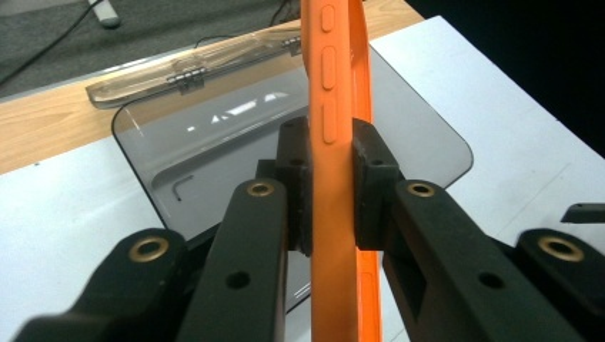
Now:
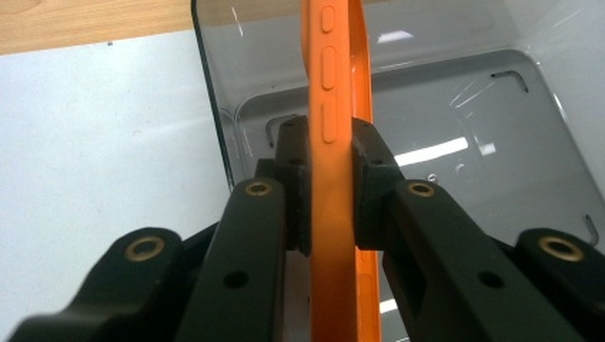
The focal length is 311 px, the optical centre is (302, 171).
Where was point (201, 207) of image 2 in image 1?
hidden
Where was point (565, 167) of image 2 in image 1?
hidden
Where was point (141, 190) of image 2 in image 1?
[90, 257]
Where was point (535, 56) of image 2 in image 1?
hidden
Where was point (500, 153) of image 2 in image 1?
hidden
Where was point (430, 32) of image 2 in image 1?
[266, 103]
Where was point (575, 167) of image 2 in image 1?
hidden
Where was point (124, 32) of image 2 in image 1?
[43, 153]
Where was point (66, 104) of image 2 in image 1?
[9, 216]
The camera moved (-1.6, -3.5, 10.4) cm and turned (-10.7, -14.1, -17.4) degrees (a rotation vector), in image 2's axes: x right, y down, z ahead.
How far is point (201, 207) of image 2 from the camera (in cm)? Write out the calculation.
Same point in image 1: hidden, so can't triangulate
Estimated depth ≈ 18.0 cm
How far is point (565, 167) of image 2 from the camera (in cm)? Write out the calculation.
Same point in image 1: hidden, so can't triangulate
Estimated depth ≈ 20.7 cm
